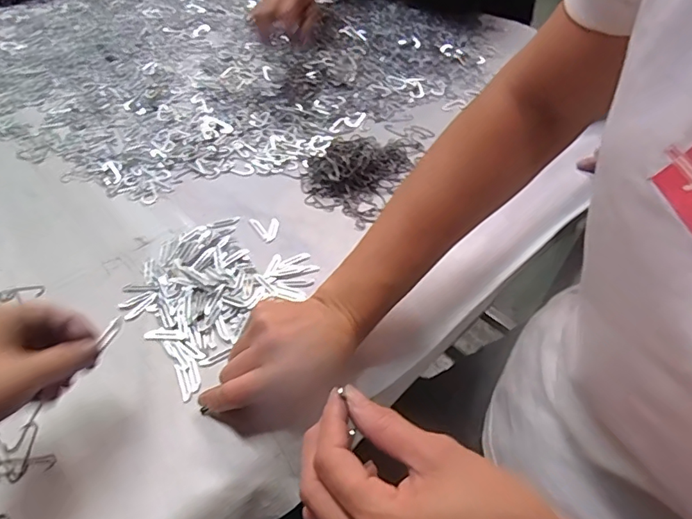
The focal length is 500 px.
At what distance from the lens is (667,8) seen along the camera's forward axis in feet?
0.69

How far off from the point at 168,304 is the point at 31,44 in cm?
65.2

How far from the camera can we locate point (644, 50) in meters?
0.22

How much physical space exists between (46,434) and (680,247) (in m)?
0.38

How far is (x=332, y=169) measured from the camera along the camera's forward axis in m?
0.55

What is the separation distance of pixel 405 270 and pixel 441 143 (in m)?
0.10

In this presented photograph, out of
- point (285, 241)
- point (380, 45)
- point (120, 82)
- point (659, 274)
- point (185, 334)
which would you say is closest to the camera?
point (659, 274)

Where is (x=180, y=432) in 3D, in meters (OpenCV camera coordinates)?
(-0.120, 0.125, 0.349)

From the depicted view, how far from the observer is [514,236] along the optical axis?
53.7 centimetres

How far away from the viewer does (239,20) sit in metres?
0.91

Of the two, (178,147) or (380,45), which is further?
(380,45)

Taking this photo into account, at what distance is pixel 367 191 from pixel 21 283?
0.36 metres

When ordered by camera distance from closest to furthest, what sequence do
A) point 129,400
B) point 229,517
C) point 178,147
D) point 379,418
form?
point 379,418, point 229,517, point 129,400, point 178,147

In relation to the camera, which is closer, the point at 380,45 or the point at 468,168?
the point at 468,168

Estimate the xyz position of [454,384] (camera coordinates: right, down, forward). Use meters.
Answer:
(0.104, 0.122, 0.506)

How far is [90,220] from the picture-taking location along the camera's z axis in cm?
49.6

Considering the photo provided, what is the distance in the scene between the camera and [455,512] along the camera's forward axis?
8.43 inches

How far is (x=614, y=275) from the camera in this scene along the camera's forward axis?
8.92 inches

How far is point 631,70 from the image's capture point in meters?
0.22

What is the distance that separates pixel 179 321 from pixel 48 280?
0.452 feet

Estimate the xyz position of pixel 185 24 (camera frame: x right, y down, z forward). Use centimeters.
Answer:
(-29.5, -42.9, 87.8)

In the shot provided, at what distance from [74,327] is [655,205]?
0.32 metres
